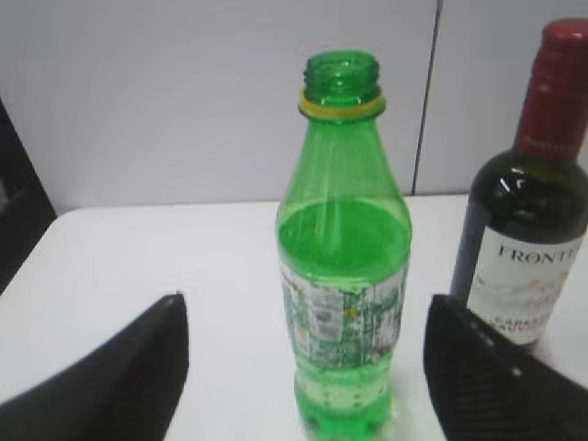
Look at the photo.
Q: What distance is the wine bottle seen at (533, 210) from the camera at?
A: 22.8 cm.
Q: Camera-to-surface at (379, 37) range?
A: 42.7 cm.
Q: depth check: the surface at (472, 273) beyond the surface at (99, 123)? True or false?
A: False.
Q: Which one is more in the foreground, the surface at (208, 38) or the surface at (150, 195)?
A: The surface at (208, 38).
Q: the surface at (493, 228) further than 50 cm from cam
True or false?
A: False.
